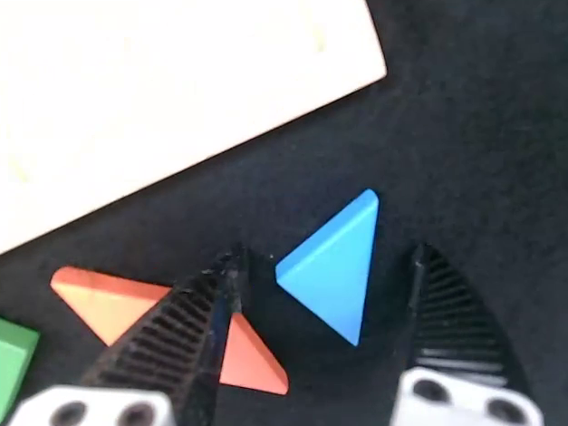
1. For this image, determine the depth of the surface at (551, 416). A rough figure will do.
159 millimetres
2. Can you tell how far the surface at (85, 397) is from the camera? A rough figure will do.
75 millimetres
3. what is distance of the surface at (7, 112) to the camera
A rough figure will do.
92 millimetres
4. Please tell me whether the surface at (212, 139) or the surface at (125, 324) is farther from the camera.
The surface at (125, 324)
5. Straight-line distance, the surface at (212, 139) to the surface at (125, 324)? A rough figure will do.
60 millimetres
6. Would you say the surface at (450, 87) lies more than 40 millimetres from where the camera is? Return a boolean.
True
